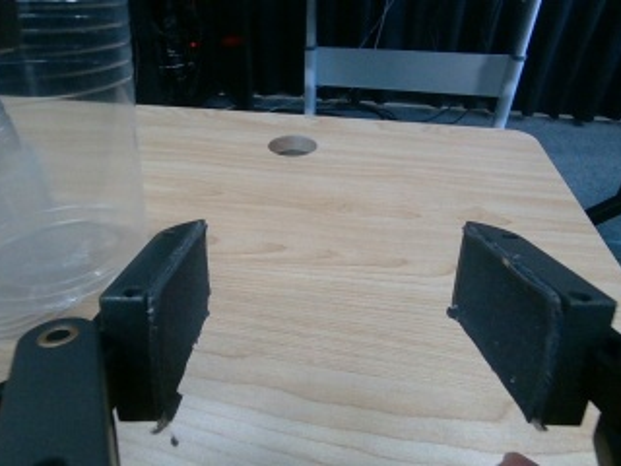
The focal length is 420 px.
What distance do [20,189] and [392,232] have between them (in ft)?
0.768

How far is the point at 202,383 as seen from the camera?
209 mm

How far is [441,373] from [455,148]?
0.901ft

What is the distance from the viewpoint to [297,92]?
2.244m

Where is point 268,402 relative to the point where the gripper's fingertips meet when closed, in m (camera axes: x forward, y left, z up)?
(0.089, 0.024, -0.073)

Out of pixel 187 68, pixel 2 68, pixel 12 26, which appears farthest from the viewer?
pixel 187 68

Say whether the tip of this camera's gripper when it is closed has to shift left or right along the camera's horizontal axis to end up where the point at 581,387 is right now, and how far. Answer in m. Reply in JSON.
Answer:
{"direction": "right", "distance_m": 0.043}

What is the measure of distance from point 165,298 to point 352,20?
2.039 m

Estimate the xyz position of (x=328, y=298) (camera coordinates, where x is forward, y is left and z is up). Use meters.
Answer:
(0.259, -0.011, -0.040)

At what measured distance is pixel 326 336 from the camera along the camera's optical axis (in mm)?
235

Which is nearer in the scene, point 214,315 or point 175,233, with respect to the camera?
point 175,233

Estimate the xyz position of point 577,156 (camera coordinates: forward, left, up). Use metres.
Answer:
(1.708, -1.051, 0.302)

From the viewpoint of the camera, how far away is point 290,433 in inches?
7.47

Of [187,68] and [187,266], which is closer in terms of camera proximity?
[187,266]

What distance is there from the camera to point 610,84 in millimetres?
1906

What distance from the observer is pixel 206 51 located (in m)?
1.985

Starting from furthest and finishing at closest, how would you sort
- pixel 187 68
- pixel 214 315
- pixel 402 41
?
1. pixel 402 41
2. pixel 187 68
3. pixel 214 315

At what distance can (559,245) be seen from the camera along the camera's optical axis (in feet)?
0.999

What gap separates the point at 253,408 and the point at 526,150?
1.219ft

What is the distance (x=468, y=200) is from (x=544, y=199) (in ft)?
0.209

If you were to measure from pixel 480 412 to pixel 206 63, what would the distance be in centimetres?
209.1

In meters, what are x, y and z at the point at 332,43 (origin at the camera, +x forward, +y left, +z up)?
(1.941, -0.100, 0.870)

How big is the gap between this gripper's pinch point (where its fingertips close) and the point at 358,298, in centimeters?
15.2

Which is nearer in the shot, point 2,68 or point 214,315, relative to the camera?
point 2,68

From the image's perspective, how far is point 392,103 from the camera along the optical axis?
214.8 centimetres

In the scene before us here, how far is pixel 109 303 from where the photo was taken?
68mm

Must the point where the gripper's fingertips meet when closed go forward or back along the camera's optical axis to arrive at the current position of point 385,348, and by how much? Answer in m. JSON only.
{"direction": "forward", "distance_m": 0.117}
